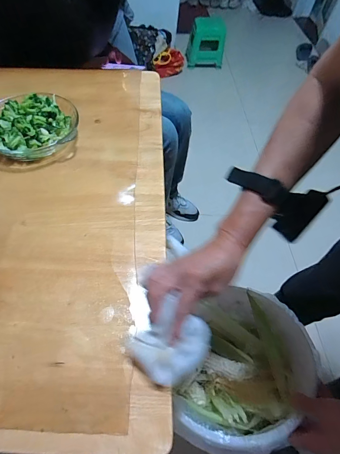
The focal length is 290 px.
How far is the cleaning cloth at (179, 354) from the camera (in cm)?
32.9
